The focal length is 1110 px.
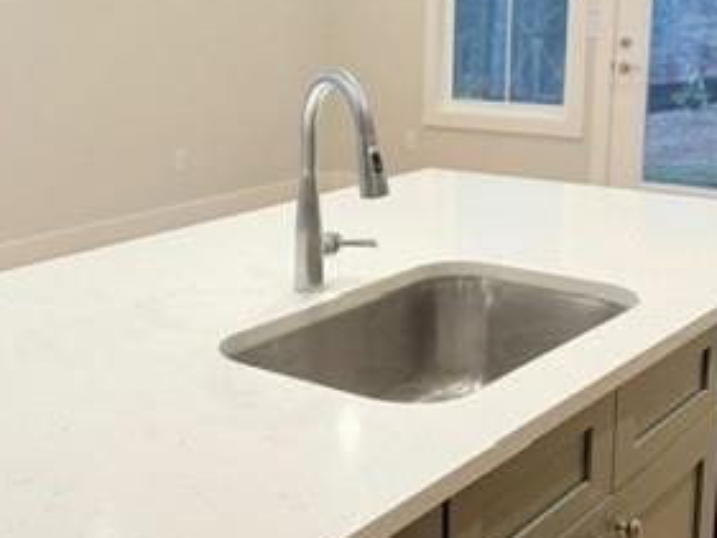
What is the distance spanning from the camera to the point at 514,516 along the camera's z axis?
140cm

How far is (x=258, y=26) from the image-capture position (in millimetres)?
6455

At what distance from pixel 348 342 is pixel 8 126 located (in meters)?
3.71

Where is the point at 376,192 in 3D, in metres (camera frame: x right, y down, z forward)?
(0.03, -0.12, 1.73)

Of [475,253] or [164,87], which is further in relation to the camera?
[164,87]

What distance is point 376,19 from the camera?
6847 mm

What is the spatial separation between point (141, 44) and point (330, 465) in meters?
4.86

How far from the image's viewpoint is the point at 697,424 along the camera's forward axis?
74.6 inches

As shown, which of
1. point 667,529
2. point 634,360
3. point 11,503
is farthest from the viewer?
point 667,529

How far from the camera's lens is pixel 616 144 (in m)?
6.14

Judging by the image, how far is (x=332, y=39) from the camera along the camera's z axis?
7.02 meters

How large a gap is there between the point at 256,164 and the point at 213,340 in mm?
5094

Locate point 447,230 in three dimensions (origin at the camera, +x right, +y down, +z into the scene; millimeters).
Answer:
(182, -81, 2311)

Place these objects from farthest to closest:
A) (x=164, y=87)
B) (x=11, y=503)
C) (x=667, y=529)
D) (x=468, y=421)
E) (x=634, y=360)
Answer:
(x=164, y=87), (x=667, y=529), (x=634, y=360), (x=468, y=421), (x=11, y=503)

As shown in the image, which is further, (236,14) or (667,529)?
(236,14)

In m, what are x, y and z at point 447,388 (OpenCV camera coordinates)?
(0.16, 0.22, 2.06)

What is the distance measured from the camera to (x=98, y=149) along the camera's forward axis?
5.59 metres

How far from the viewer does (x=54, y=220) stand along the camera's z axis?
544cm

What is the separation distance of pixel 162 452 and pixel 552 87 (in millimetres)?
5460

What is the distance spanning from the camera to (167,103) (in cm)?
594

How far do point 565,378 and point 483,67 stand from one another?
17.6 feet

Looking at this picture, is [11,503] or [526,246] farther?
[526,246]

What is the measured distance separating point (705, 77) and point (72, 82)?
129 inches
